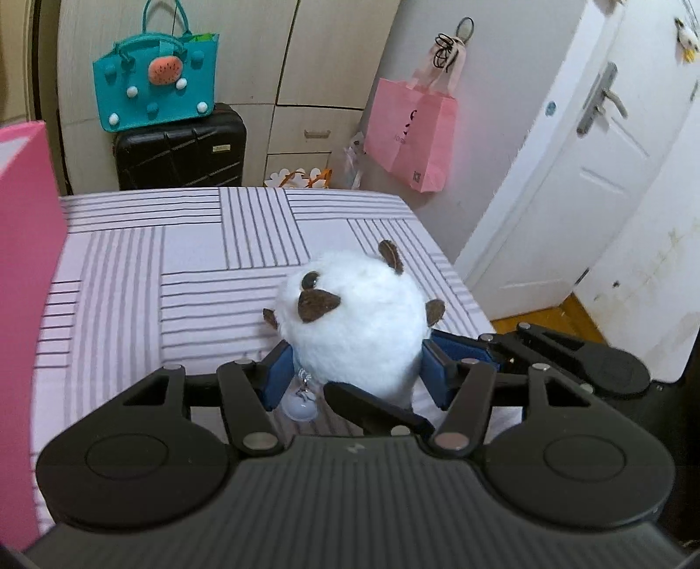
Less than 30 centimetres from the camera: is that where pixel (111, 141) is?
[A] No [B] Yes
A

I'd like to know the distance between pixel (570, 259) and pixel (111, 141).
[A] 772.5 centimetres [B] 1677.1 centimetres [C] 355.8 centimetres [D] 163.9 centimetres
D

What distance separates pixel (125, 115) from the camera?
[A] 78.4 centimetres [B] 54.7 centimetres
B

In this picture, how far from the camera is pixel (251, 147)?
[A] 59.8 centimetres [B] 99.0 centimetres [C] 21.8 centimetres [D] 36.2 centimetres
B

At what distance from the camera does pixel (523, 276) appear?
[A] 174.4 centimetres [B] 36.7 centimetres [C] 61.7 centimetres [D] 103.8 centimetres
D

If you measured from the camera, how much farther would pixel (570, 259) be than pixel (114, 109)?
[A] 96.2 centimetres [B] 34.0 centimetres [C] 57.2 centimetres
C

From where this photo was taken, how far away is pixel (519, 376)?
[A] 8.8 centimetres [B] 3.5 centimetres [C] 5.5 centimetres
A

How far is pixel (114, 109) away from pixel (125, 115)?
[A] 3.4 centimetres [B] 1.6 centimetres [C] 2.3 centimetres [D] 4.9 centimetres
A

